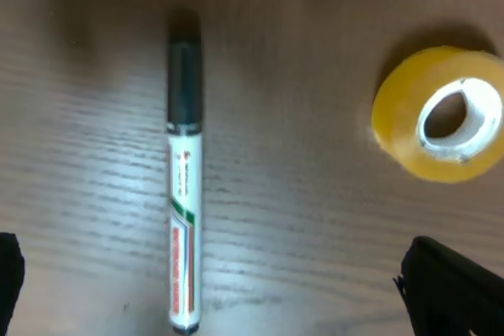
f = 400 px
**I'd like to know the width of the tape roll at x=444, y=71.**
5.5 cm

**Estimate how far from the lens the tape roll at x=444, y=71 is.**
15.5 cm

